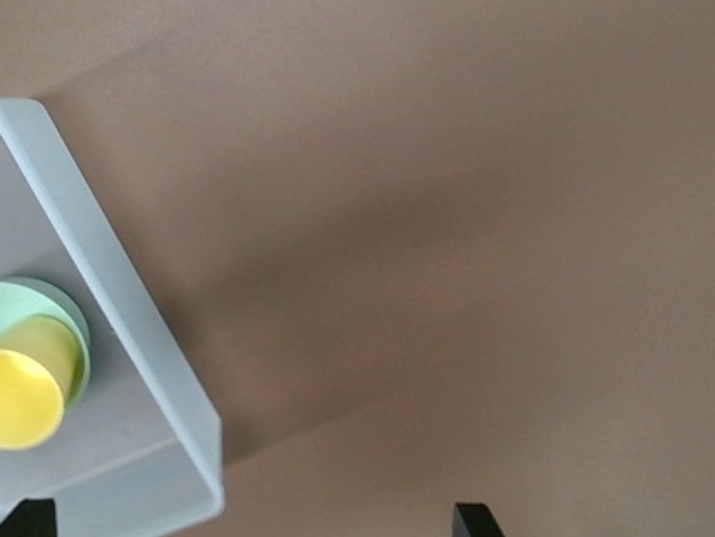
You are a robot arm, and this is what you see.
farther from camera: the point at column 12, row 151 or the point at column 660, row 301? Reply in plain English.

Between the point at column 12, row 151 and the point at column 660, row 301, the greater distance from the camera belongs to the point at column 660, row 301.

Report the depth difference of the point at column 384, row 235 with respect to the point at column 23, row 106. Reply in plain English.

The camera's distance to the point at column 384, row 235 is greater than its distance to the point at column 23, row 106 by 10.8 centimetres.

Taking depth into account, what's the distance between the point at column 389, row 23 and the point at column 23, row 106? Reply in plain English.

From the point at column 389, row 23 to the point at column 23, row 106 it is 25.4 centimetres.

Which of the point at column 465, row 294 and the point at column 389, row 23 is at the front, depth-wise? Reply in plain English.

Of the point at column 465, row 294 and the point at column 389, row 23, the shallower in depth is the point at column 389, row 23.

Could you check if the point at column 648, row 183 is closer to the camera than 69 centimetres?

Yep

